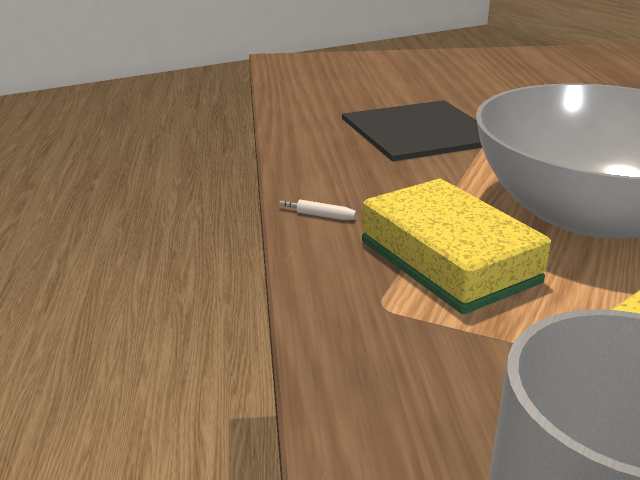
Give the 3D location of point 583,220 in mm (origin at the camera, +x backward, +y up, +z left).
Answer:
(-421, 11, -151)

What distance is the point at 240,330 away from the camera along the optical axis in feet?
5.148

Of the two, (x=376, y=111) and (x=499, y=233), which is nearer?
(x=499, y=233)

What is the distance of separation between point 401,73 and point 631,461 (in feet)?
1.873

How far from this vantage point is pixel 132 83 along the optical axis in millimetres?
3083

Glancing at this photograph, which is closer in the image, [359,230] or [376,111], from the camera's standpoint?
[359,230]

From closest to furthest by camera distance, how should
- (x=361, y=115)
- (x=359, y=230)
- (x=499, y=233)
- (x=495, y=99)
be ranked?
(x=499, y=233) < (x=359, y=230) < (x=495, y=99) < (x=361, y=115)

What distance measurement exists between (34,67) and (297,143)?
2695 millimetres

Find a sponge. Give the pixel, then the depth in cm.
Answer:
(455, 244), 38.9 cm

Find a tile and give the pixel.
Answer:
(416, 129)

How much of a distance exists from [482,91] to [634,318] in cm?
51.8

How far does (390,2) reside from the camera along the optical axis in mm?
3651

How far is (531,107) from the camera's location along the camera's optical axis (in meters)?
0.523

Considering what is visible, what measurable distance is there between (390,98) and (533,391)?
0.493m

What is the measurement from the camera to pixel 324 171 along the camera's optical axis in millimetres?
542

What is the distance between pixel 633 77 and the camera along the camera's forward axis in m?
0.747

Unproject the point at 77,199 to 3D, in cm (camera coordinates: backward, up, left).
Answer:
(-212.1, 11.7, 70.1)

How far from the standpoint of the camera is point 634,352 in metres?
0.226

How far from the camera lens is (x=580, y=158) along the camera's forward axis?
20.71 inches
